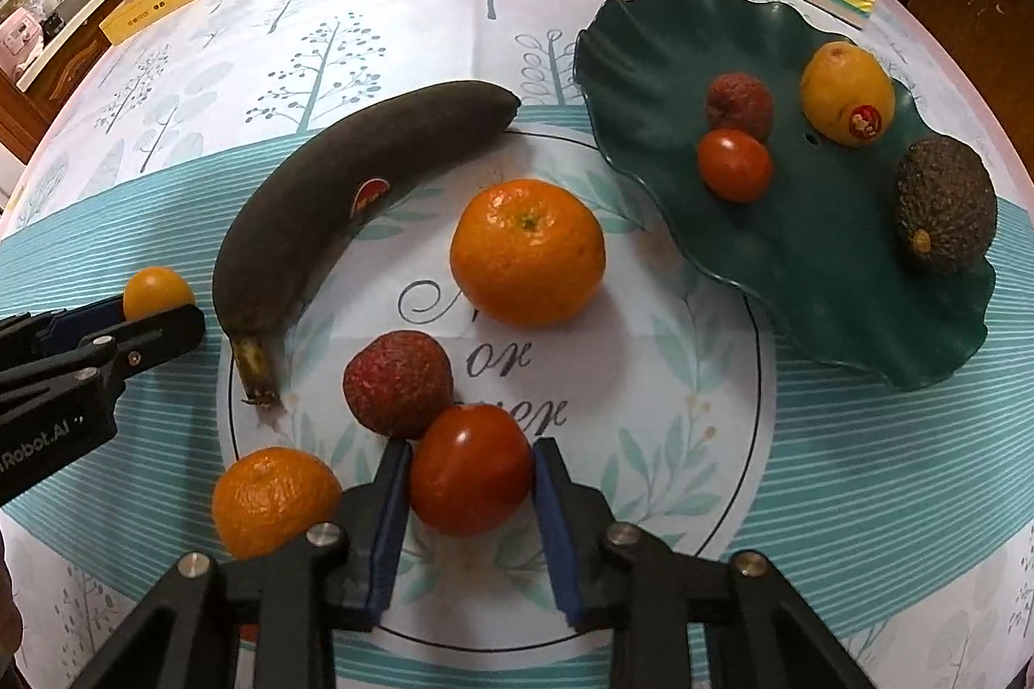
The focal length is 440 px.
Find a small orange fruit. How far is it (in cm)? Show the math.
Pixel: (526, 258)
Edge pixels: (455, 229), (601, 277)
Apparent size = √((601 - 455)² + (277 - 229)²) = 154 px
Actual size ≈ 4.4 cm
Depth = focal length · actual size / apparent size = 440 · 4.4 / 154 = 12.6 cm
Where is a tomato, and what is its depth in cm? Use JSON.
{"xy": [470, 475], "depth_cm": 10.1}
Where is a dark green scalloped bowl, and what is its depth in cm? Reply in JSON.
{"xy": [814, 248], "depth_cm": 13.3}
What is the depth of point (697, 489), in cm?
11.8
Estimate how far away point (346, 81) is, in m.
0.204
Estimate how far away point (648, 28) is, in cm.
17.4
